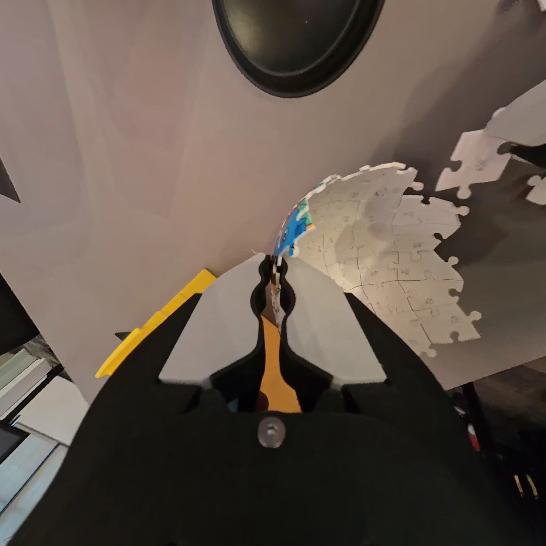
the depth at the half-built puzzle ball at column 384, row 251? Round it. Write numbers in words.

eighteen centimetres

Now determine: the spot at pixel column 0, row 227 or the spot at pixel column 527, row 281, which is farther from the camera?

the spot at pixel column 0, row 227

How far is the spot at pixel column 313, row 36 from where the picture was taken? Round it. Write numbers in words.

twelve centimetres

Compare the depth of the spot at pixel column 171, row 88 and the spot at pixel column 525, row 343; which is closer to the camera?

the spot at pixel column 171, row 88

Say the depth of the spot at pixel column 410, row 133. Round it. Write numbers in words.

fourteen centimetres

